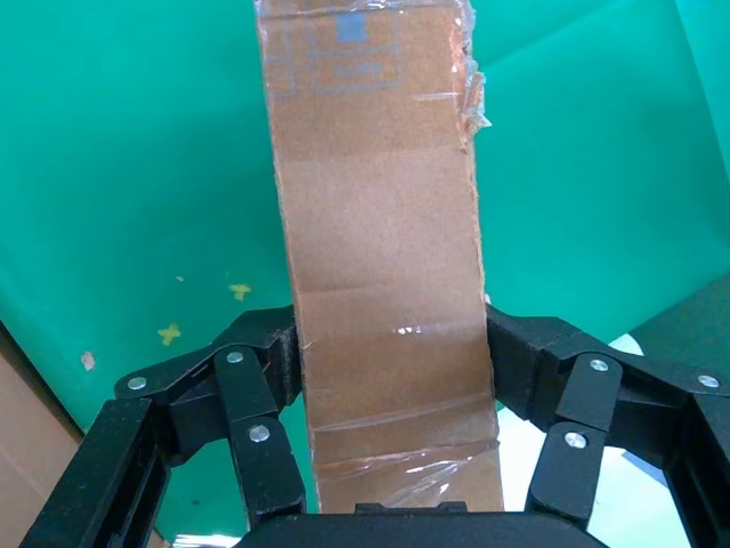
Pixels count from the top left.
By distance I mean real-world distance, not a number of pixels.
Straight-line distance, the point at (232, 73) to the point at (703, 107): 385 mm.
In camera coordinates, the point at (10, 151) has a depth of 300 mm.
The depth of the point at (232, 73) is 324 mm.
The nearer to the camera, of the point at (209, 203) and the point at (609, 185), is the point at (209, 203).
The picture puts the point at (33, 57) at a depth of 293 mm.
